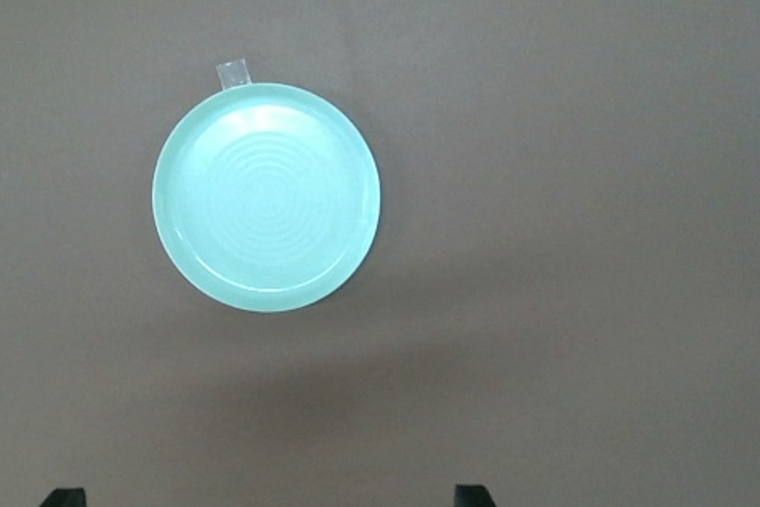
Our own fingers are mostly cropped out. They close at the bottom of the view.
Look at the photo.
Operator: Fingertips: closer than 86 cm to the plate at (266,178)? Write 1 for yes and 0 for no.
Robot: 1
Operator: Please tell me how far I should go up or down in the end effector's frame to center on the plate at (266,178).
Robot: up: 10.2 cm
